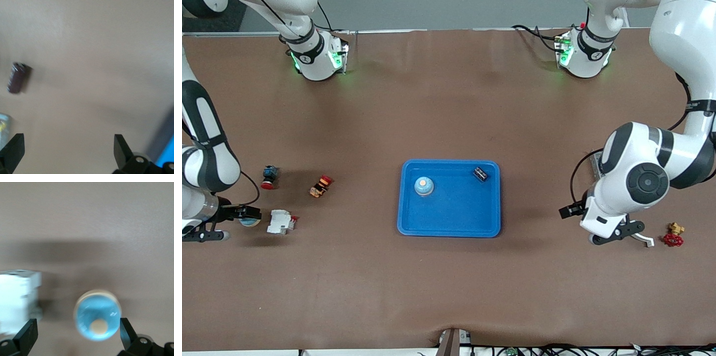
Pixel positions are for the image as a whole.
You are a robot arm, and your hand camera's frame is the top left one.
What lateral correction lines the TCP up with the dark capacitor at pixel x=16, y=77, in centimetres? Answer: Left: 11.4 cm
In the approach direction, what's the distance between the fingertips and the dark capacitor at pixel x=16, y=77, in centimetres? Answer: About 14.6 cm
